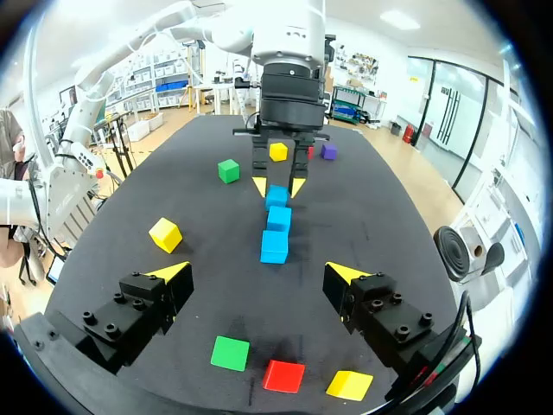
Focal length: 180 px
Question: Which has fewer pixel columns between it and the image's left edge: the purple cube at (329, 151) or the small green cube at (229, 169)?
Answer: The small green cube

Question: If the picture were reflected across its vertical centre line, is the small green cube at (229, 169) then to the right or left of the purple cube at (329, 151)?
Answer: Right

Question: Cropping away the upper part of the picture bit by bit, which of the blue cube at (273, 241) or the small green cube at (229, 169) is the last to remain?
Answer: The blue cube

